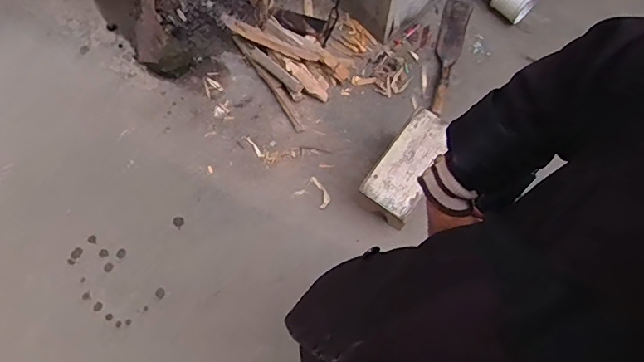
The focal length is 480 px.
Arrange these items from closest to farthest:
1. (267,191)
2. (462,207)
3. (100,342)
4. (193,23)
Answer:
(462,207) → (100,342) → (267,191) → (193,23)

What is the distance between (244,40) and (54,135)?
61.8 cm

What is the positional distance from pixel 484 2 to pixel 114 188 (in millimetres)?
1320

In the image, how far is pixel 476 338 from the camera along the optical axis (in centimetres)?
24.0

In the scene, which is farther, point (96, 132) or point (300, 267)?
point (96, 132)

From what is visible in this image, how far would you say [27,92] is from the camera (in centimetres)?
143.3

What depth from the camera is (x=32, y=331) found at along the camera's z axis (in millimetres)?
1163

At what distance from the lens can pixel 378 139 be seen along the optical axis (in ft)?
4.600

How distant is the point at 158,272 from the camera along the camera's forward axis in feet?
4.034

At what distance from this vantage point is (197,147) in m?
1.380

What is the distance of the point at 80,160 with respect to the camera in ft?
4.466

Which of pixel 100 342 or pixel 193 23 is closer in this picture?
pixel 100 342

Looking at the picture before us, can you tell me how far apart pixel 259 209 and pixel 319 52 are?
0.508m

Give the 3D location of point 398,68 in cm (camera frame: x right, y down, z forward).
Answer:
(23.4, -34.2, 146.3)

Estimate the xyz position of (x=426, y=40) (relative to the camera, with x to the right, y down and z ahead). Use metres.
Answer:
(0.332, -0.448, 1.531)

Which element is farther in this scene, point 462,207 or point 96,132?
point 96,132

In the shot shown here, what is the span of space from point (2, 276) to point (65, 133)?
0.428m

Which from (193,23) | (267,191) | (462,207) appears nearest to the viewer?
(462,207)

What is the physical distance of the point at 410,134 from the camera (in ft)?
3.939

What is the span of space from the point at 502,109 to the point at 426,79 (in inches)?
42.54

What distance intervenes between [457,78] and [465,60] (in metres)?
0.085

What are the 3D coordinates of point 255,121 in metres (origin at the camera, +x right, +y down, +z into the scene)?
(-0.196, -0.174, 1.413)

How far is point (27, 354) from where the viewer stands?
1.146 meters
